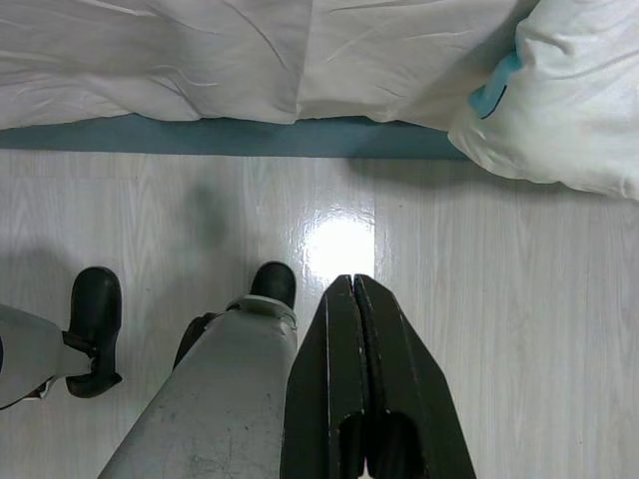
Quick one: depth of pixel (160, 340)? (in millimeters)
roughly 629 mm
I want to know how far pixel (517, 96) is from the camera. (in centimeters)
roughly 25.1 cm
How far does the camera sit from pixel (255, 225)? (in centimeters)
roughly 63.5 cm
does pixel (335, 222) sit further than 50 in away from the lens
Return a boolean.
false
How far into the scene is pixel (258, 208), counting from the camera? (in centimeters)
roughly 63.4 cm
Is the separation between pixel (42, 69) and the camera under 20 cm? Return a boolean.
false
